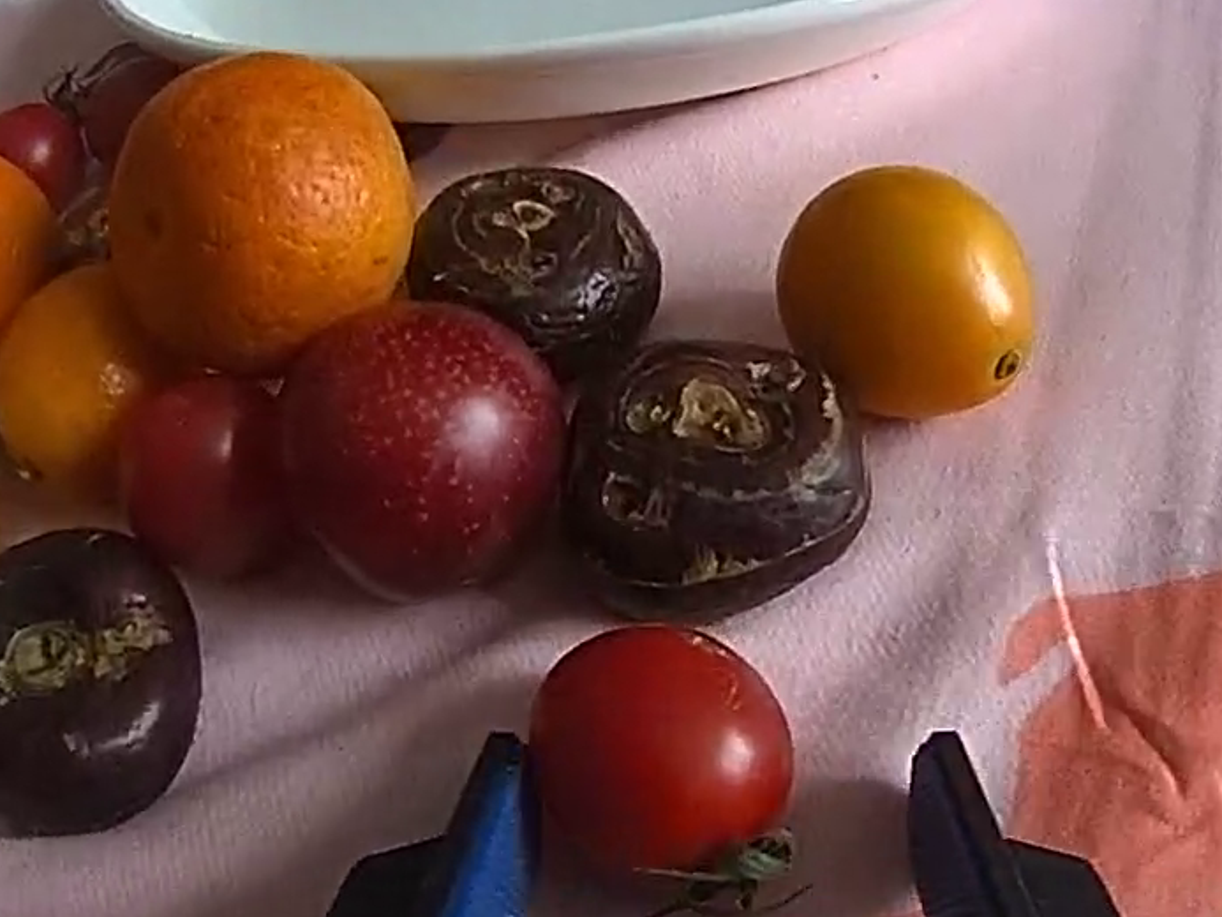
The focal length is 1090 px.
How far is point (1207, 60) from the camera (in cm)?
23.2
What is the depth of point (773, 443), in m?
0.138
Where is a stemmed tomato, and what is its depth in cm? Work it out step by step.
Position in the image: (662, 745)
Endpoints: (531, 766), (792, 740)
Size in pixels = sqrt((792 - 531)^2 + (766 - 740)^2) = 262 px
True size ≈ 2.9 cm
Depth = focal length * true size / size in pixels = 1090 * 2.9 / 262 = 12.1 cm
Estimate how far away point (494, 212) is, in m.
0.166
